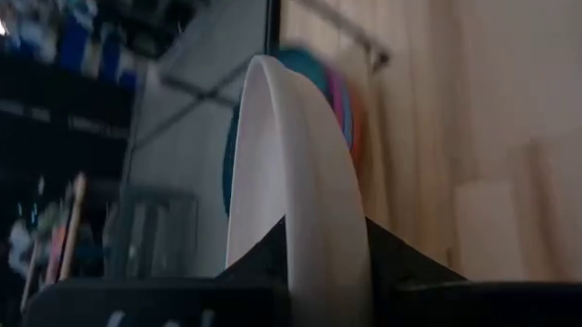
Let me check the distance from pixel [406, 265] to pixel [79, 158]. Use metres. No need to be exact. 4.05 m
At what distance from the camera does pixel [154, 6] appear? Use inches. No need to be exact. 139 in
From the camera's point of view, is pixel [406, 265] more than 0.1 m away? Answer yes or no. no
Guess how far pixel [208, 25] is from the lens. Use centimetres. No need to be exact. 341 cm
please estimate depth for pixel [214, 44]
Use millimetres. 3149 mm
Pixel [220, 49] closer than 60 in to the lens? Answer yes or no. no
